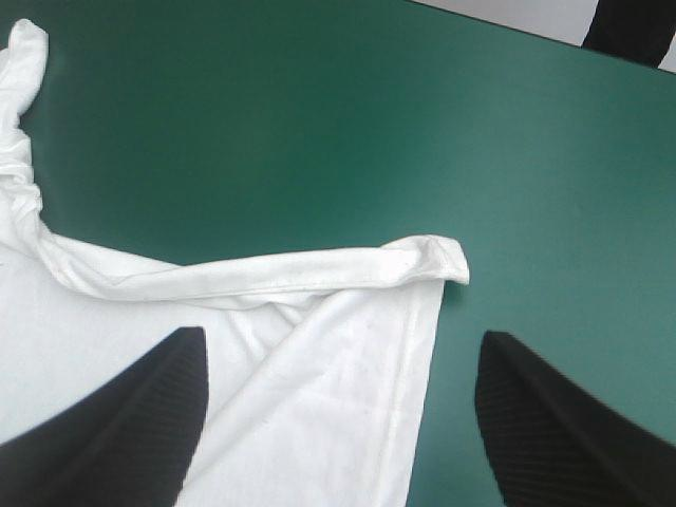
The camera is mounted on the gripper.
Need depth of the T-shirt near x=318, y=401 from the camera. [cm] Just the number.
33.6
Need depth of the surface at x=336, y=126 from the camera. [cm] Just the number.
42.1
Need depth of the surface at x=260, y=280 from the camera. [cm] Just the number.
36.3
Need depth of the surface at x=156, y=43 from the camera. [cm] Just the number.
48.3
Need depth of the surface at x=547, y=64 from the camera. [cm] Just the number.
41.4
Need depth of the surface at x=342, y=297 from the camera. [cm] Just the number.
35.4
